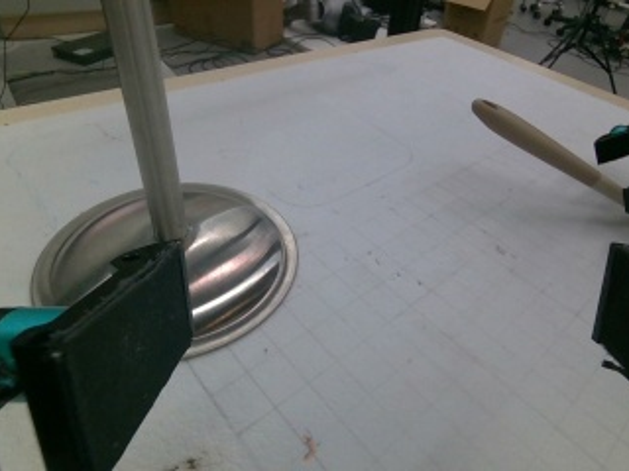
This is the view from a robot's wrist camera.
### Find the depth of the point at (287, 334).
~0.233 m

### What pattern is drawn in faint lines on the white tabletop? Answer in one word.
Grid

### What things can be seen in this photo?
A metal stand with a round base and a tan handle are on a white table between black gripper fingers, with cardboard boxes, cables and a tripod in the background.

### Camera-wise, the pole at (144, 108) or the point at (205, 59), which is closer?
the pole at (144, 108)

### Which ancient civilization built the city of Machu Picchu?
The Inca civilization built Machu Picchu in what is now Peru.

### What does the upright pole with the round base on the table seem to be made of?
Shiny silver metal

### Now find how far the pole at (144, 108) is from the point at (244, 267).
~0.104 m

